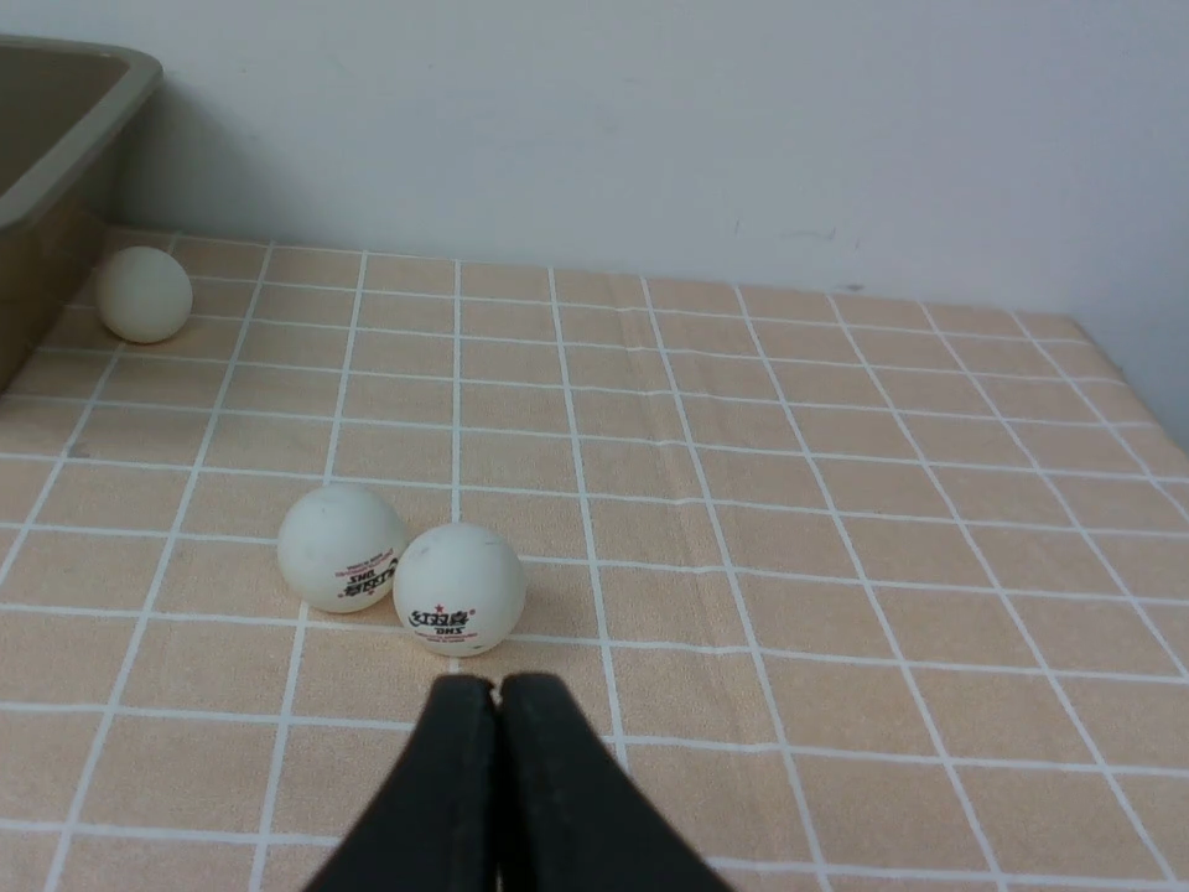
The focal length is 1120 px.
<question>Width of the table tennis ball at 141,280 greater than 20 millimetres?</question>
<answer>yes</answer>
